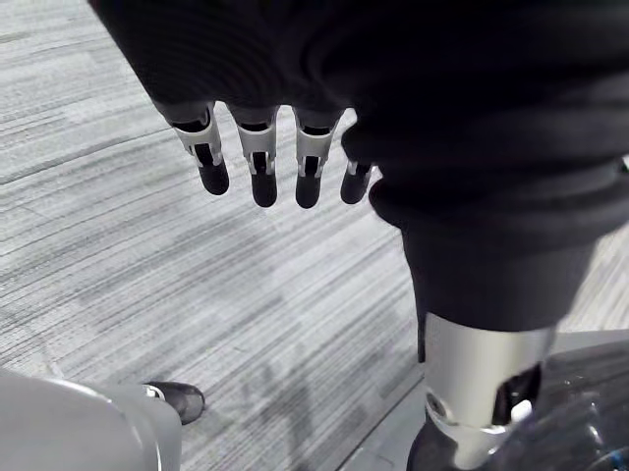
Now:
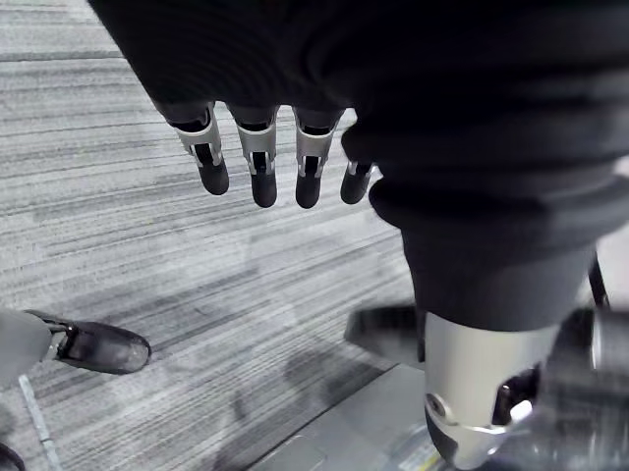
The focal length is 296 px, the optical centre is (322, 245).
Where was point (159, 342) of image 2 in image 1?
[209, 387]
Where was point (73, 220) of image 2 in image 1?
[112, 295]
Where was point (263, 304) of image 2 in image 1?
[296, 328]
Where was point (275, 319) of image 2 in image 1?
[311, 339]
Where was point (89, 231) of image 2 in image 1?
[128, 301]
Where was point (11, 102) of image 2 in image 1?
[38, 209]
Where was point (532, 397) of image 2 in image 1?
on the gripper
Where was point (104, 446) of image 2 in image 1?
out of view
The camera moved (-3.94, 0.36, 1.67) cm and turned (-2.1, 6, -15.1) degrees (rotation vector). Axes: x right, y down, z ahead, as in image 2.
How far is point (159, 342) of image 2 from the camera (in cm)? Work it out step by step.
Same point in image 1: (209, 387)
Lens distortion: small
Without the rotation = (209, 387) rotated by (2.1, -6, 15.1) degrees = (141, 342)
Disparity in x = 141 - 159 = -18 px
Pixels from centre = 141 - 322 = -181 px
Depth = (focal length · move right - pixels from centre · move ahead) / disparity = (296 · (-3.94) - (-181) · 1.67) / (-18) = (-1166.24 - (-302.27)) / (-18) = -863.97 / (-18) = 48.0 cm
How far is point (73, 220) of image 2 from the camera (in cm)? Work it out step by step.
Same point in image 1: (112, 295)
Lens distortion: small
Without the rotation = (112, 295) rotated by (2.1, -6, 15.1) degrees = (57, 223)
Disparity in x = 57 - 73 = -16 px
Pixels from centre = 57 - 322 = -265 px
Depth = (focal length · move right - pixels from centre · move ahead) / disparity = (296 · (-3.94) - (-265) · 1.67) / (-16) = (-1166.24 - (-442.55)) / (-16) = -723.69 / (-16) = 45.2 cm
